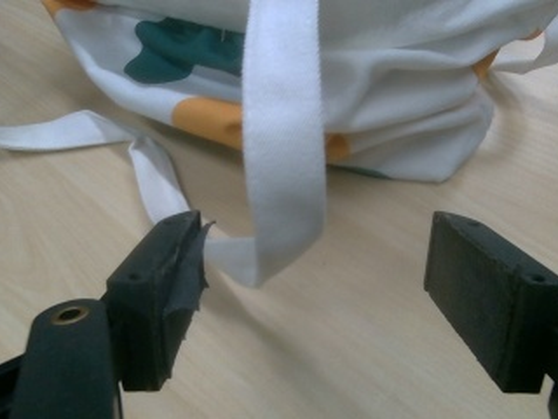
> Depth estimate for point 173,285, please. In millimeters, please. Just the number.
77
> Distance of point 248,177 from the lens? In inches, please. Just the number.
4.4
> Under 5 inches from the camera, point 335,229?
no
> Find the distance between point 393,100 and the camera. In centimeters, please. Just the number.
16.9
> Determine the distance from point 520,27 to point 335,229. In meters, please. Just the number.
0.128
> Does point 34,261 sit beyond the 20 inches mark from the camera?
no
